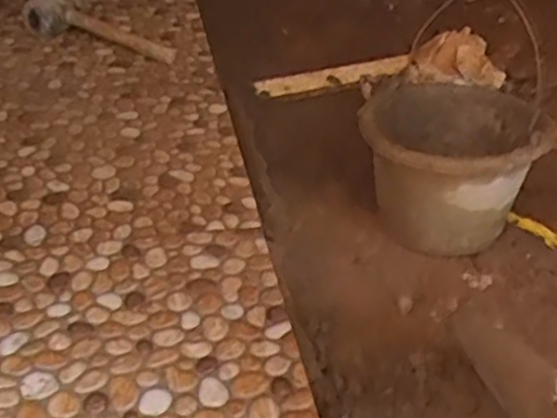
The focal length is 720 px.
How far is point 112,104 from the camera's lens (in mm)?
1119

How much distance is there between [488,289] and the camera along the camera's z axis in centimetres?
86.4

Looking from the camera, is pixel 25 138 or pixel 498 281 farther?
pixel 25 138

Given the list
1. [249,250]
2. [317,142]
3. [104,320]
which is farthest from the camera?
[317,142]

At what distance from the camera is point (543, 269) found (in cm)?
88.4

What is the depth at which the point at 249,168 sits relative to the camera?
987 mm

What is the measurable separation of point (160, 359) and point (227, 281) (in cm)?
13.1

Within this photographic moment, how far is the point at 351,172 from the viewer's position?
3.239 feet

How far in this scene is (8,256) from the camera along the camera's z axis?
80.9cm

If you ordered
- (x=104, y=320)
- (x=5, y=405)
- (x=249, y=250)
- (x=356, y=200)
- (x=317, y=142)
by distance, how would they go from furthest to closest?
(x=317, y=142)
(x=356, y=200)
(x=249, y=250)
(x=104, y=320)
(x=5, y=405)

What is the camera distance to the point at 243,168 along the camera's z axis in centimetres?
99.1

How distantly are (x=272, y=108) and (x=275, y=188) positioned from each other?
0.232 metres

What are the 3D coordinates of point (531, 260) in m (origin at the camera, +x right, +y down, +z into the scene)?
(0.317, 0.064, 0.898)

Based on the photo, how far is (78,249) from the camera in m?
0.829

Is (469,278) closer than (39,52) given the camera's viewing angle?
Yes

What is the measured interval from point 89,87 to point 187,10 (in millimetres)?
398

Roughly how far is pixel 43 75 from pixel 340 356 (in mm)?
730

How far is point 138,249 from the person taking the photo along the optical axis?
2.730 ft

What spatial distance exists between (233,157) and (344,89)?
1.009ft

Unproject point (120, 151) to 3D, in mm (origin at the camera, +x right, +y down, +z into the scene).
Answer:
(-223, -81, 1011)

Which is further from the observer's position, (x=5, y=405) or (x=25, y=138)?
(x=25, y=138)

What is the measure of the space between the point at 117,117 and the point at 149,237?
311mm

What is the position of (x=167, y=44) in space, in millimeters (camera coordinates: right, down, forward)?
(-201, -298, 1304)
